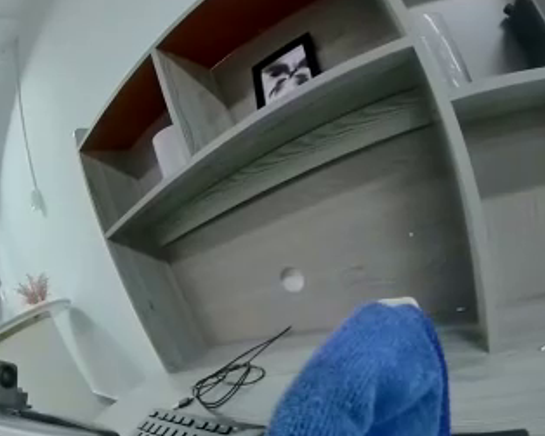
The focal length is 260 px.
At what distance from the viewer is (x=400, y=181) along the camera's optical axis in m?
0.374

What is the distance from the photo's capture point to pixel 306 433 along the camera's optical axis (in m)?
0.055

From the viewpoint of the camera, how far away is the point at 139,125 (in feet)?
1.941

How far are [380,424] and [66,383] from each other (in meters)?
1.371

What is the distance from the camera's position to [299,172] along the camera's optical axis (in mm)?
436

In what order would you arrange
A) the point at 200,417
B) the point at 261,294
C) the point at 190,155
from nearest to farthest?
the point at 200,417, the point at 190,155, the point at 261,294

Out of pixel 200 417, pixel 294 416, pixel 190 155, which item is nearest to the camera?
pixel 294 416

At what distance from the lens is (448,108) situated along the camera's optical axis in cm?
22.3

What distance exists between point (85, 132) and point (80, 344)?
56.53 inches

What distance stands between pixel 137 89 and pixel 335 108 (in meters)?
0.362

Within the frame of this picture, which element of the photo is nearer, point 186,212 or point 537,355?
point 537,355

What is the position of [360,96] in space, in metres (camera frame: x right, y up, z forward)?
(0.108, 0.162, 0.334)

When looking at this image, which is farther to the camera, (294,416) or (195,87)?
(195,87)

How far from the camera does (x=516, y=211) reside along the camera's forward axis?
290 millimetres

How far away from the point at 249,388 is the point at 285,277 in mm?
218

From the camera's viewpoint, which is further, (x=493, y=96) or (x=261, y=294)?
(x=261, y=294)

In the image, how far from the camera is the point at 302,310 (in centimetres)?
47.7

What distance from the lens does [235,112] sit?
0.506 meters

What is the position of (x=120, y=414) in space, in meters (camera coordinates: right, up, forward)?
(-0.315, -0.356, 0.383)

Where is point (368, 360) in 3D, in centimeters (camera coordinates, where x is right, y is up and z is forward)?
(3.2, -4.6, 7.4)

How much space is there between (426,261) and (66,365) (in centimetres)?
138.8

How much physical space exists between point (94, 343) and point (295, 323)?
1.308 meters

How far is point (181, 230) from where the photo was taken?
0.590 metres
